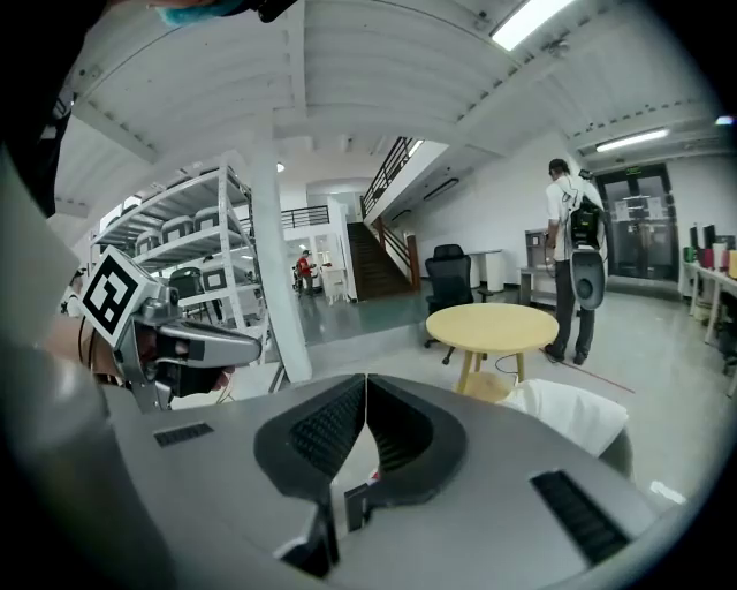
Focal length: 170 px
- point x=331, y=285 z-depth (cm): 409
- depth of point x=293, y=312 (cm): 155
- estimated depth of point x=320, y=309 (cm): 347
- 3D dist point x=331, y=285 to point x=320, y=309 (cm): 81
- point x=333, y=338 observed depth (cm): 191
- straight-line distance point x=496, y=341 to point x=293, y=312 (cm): 155
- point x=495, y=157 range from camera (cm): 230
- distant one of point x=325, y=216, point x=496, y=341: point x=325, y=216
